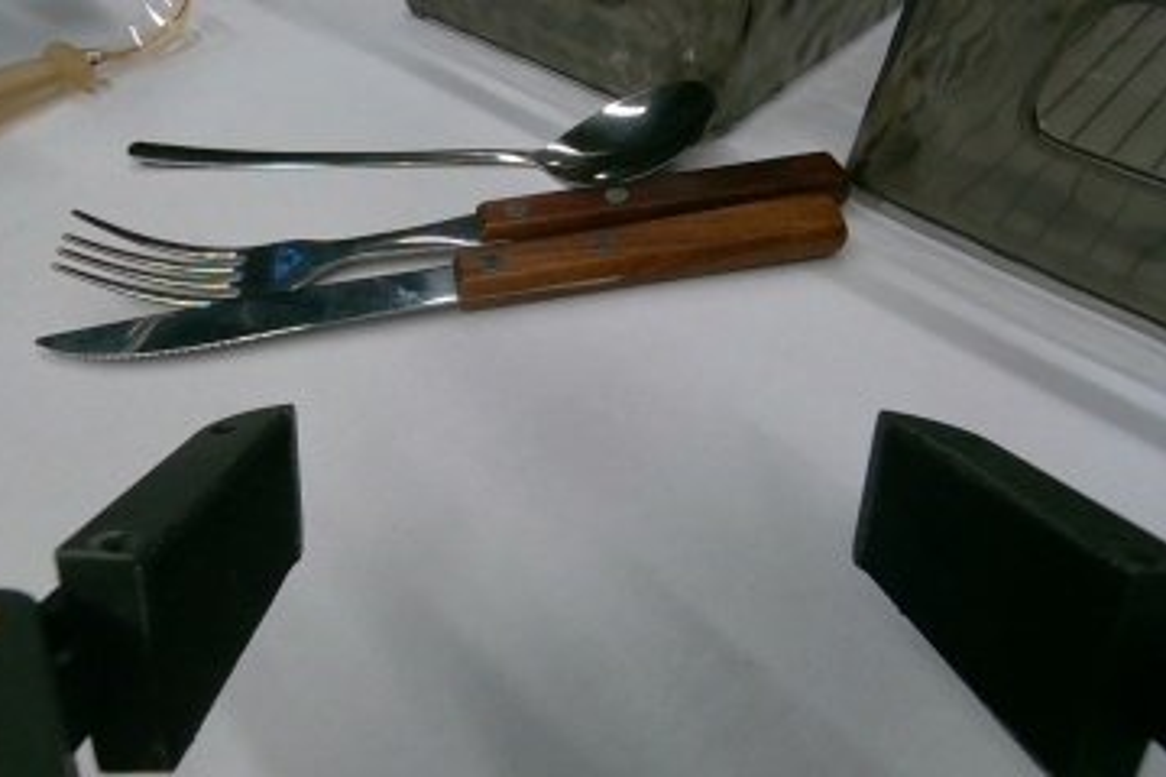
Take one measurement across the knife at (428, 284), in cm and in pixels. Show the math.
Physical span: about 20.2 cm
Opposite edges: (41, 345), (844, 220)
Apparent span = sqrt((844 - 41)^2 + (345 - 220)^2) = 813 px
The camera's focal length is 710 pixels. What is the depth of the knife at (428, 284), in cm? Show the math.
Depth = focal length * physical span / apparent span = 710 * 20.2 / 813 = 17.6 cm
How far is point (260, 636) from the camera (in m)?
0.130
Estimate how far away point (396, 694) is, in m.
0.121
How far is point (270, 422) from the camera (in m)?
0.088
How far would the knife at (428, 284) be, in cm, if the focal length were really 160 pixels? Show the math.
Depth = focal length * physical span / apparent span = 160 * 20.2 / 813 = 4.0 cm
